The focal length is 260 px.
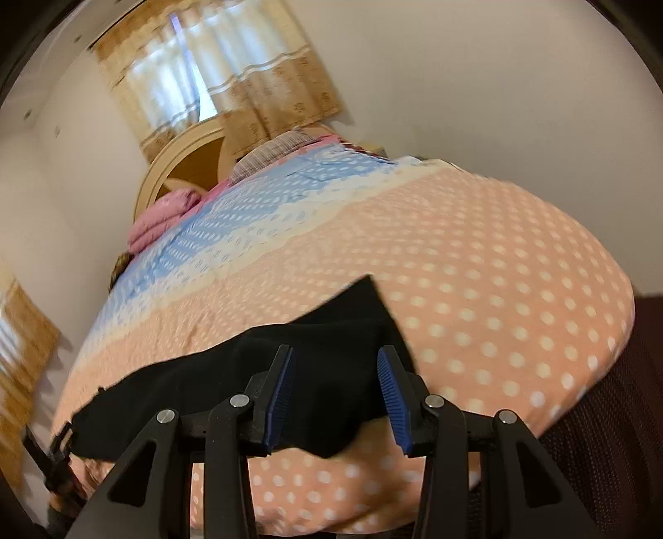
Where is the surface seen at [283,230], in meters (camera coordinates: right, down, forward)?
(-0.105, -0.115, 0.513)

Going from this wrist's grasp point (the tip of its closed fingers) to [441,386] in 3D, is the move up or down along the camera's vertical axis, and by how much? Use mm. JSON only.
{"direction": "down", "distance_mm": 25}

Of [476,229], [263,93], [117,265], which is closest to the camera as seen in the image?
[476,229]

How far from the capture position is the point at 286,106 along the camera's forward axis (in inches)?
55.94

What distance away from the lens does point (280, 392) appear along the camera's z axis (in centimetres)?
8.4

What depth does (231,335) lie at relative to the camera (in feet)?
1.01

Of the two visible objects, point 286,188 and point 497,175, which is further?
point 497,175

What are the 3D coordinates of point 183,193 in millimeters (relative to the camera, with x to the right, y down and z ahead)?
(-1025, -631, 1429)

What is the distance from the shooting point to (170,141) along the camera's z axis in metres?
1.37

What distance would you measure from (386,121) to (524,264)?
1.97 metres

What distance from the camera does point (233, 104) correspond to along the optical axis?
132.1cm

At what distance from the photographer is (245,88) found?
1264 mm

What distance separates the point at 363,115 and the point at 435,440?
204.2 cm

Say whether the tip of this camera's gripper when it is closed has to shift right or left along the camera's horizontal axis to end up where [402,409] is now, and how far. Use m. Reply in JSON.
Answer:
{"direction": "right", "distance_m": 0.021}

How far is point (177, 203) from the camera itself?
1369 mm

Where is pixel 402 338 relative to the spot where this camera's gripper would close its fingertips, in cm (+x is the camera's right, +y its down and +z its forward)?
(4.8, 0.1, 4.5)

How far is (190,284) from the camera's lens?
1.781 ft

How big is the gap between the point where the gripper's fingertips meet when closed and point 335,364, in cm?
4.9

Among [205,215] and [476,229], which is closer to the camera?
[476,229]

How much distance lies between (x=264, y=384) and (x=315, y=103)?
190.9 cm

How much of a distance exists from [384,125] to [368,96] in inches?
10.79

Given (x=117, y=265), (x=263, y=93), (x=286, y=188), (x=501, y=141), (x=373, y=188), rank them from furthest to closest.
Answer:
(x=117, y=265), (x=263, y=93), (x=501, y=141), (x=286, y=188), (x=373, y=188)

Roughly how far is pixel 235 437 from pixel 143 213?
191.7 cm

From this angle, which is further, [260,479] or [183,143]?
[183,143]

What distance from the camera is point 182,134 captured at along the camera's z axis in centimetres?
136.9

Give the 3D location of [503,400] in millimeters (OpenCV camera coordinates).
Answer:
(96, 65, 109)

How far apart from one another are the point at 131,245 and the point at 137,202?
1.562ft
